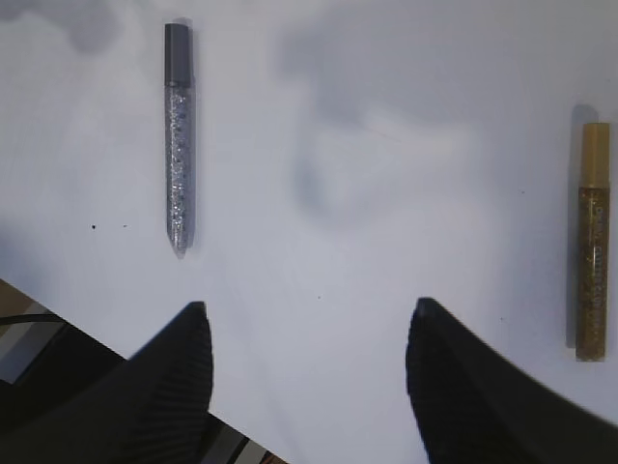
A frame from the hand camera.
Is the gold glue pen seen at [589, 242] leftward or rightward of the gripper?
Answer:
right
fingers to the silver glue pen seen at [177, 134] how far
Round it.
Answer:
About 17 centimetres straight-line.
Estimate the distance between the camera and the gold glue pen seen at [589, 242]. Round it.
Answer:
Approximately 24 centimetres.
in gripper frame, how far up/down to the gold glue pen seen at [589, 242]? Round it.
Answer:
It's 4 centimetres down in the gripper's frame.
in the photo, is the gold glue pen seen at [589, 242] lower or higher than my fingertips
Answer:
In the photo, the gold glue pen seen at [589, 242] appears higher than the fingertips.
